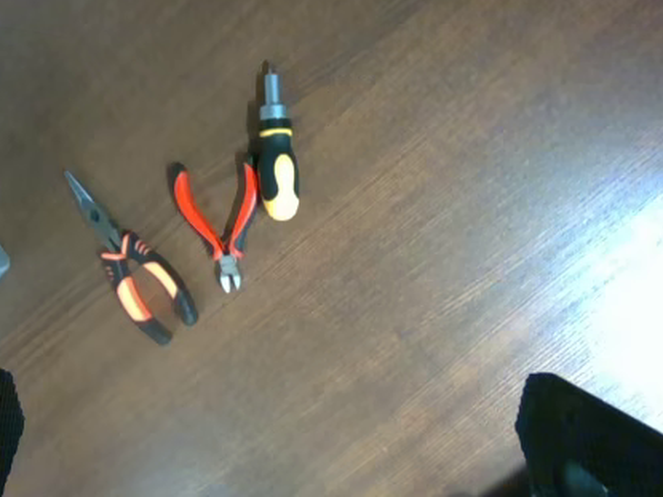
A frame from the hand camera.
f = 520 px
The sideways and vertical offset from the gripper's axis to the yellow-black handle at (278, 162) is 5 millimeters to the right and 58 millimeters down.
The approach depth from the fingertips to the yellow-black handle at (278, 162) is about 291 millimeters.
